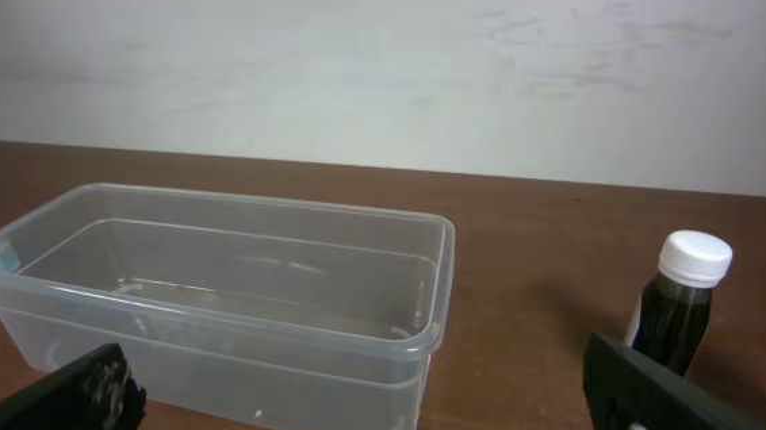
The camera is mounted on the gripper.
- What forward advance puts the fingertips level with the black bottle? Answer in millimeters.
= 134
- Which side would I find the white cap on relative to my fingers, left or right?
= right
- How far is the black bottle displaced sideways from the gripper fingers? Answer in millimeters. Use signs: + is right.
= 193
- Camera-to-white cap range? Answer in millimeters.
= 242
